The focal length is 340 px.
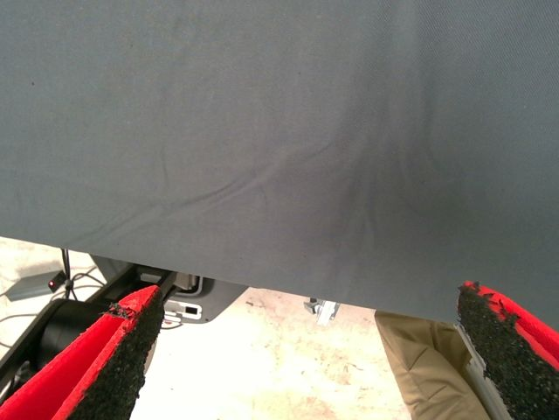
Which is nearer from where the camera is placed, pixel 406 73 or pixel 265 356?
pixel 406 73

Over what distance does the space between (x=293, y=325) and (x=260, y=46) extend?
4.783ft

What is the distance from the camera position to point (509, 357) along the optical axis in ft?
0.251

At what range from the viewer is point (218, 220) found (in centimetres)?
28.4

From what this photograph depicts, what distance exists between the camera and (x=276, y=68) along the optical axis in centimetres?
22.9

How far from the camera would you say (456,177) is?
258 mm

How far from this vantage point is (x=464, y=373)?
1.050 metres

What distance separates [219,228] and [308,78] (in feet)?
0.464

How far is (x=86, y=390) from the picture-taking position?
62 millimetres

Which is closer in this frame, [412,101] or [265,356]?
[412,101]

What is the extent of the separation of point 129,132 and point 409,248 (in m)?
0.245

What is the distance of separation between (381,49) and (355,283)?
195 mm

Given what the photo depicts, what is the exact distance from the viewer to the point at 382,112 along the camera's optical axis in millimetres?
239

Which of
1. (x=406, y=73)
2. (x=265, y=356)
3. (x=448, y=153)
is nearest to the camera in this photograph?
(x=406, y=73)

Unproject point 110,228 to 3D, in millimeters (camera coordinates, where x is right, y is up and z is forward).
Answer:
(-152, -20, 291)

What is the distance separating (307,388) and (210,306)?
93.7 cm

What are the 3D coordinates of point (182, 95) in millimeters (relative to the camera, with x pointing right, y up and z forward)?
(-73, 79, 239)

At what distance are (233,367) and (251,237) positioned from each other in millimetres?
1588

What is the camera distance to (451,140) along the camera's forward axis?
0.805 feet

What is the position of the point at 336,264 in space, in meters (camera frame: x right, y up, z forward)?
(0.046, -0.052, 0.299)

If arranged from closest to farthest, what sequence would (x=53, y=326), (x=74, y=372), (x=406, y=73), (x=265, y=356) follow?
(x=74, y=372), (x=406, y=73), (x=53, y=326), (x=265, y=356)

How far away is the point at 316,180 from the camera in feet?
0.868

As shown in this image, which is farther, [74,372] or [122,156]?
[122,156]
